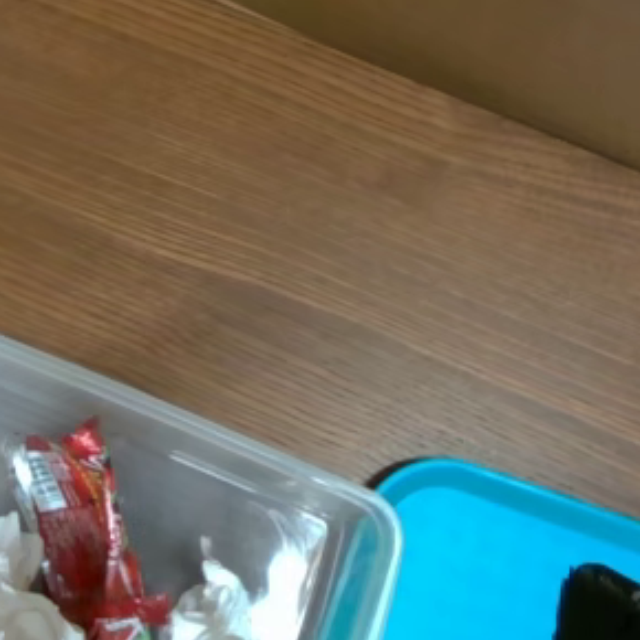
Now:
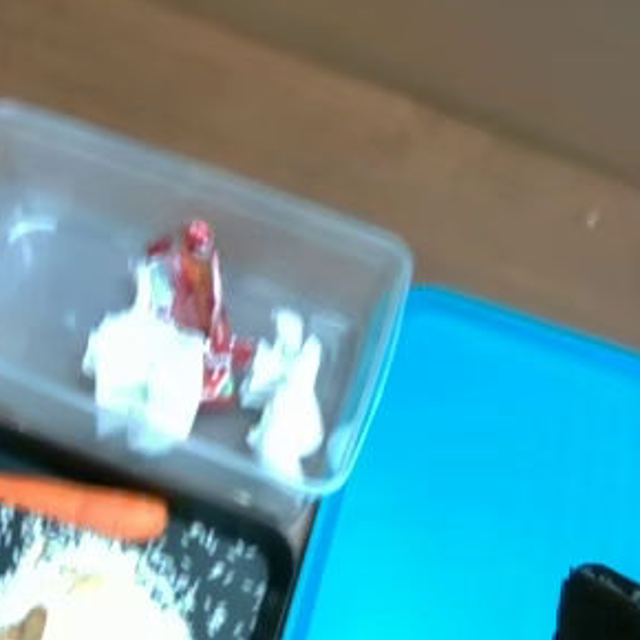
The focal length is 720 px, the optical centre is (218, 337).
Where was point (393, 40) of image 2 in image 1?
[425, 12]
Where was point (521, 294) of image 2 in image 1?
[592, 440]
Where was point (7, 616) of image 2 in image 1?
out of view
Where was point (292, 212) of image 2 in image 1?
[217, 437]
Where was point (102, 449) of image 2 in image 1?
out of view
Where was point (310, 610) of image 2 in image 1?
out of view
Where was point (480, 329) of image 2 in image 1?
[522, 509]
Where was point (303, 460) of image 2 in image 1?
out of view
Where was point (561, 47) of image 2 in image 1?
out of view
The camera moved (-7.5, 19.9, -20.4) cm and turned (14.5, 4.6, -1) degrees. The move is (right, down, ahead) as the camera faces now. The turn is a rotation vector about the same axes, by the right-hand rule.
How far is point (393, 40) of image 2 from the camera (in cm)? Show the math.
In image 1: (425, 12)
Lens distortion: small
Corrected for the turn = (425, 12) rotated by (-14.5, -4.6, 1) degrees = (354, 219)
Disparity in y = 219 - 40 = 179 px
Pixels from centre = 219 - 337 = -118 px
Depth = (focal length · move down - pixels from centre · move ahead) / disparity = (720 · 19.9 - (-118) · (-20.4)) / 179 = (14328 - 2407.2) / 179 = 11920.8 / 179 = 66.6 cm
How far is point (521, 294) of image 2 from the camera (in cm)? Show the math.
In image 1: (592, 440)
Lens distortion: small
Corrected for the turn = (592, 440) rotated by (-14.5, -4.6, 1) degrees = (541, 636)
Disparity in y = 636 - 294 = 342 px
Pixels from centre = 636 - 337 = 299 px
Depth = (focal length · move down - pixels from centre · move ahead) / disparity = (720 · 19.9 - 299 · (-20.4)) / 342 = (14328 - (-6099.6)) / 342 = 20427.6 / 342 = 59.7 cm
